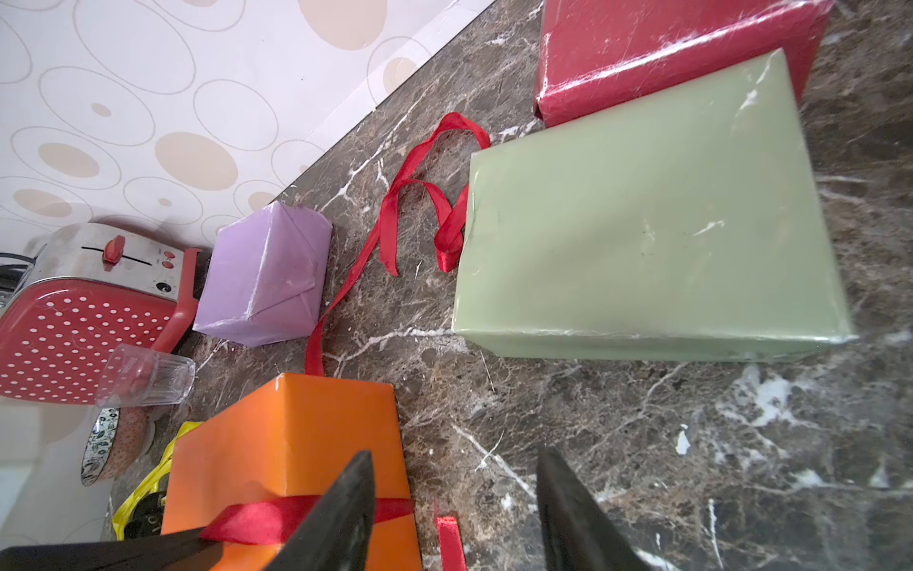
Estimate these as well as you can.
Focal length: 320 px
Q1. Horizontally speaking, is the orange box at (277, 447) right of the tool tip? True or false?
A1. false

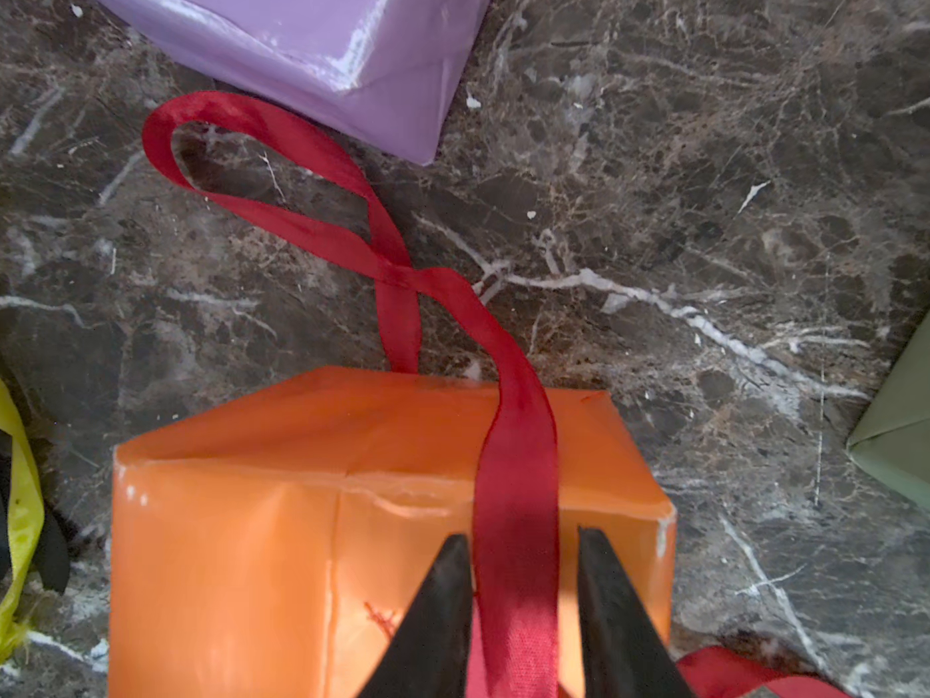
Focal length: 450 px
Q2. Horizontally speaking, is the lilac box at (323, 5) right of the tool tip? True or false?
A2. false

